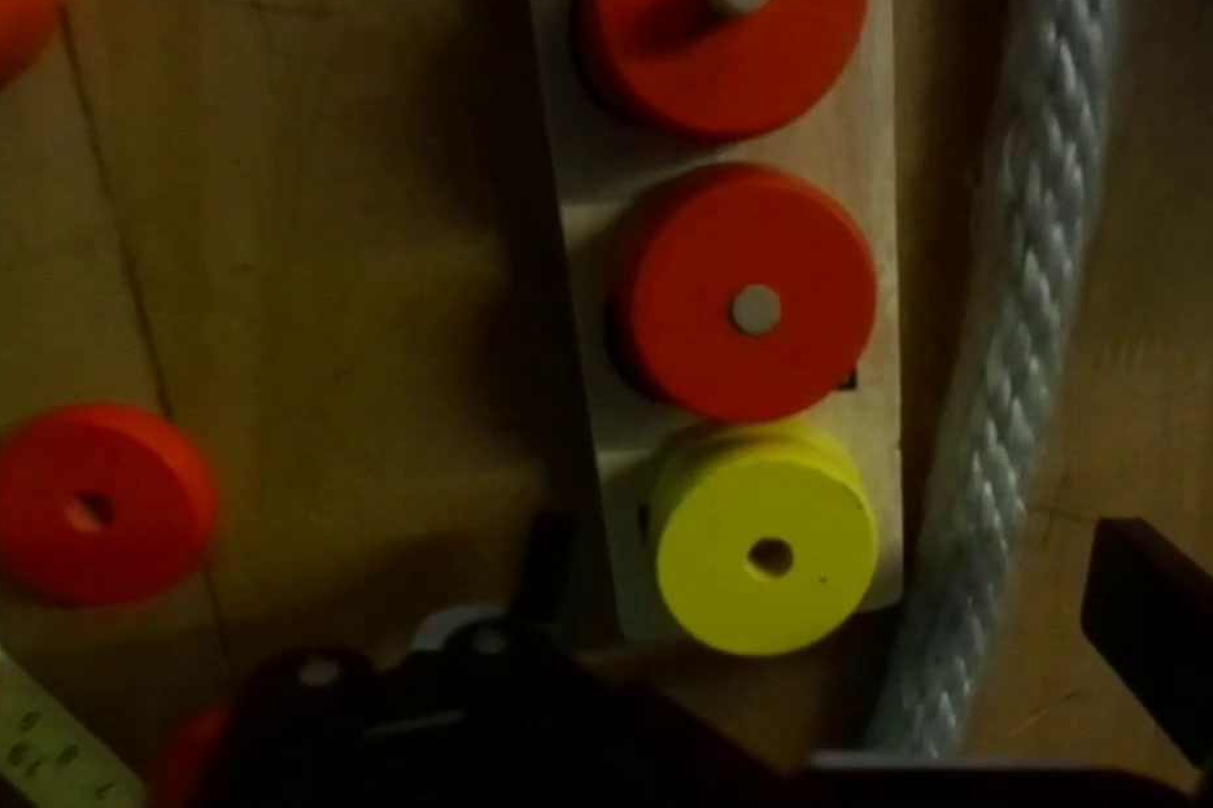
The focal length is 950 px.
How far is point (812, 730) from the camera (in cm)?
20.3
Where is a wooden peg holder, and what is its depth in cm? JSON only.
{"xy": [880, 432], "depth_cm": 16.6}
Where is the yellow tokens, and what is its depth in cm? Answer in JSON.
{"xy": [766, 605], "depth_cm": 15.5}
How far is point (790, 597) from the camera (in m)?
0.155
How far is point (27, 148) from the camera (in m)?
0.151
